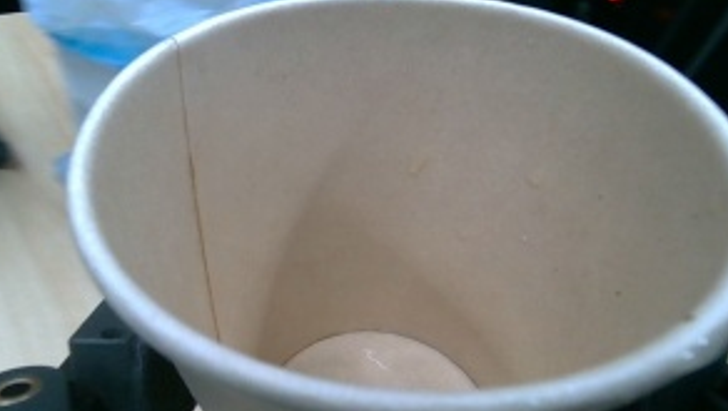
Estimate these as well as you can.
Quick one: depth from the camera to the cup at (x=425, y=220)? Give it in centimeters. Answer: 12.8 centimetres.
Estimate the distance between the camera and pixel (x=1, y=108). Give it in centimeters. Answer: 43.4 centimetres.
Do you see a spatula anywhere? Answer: No.
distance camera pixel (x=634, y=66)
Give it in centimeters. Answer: 7.9 centimetres.
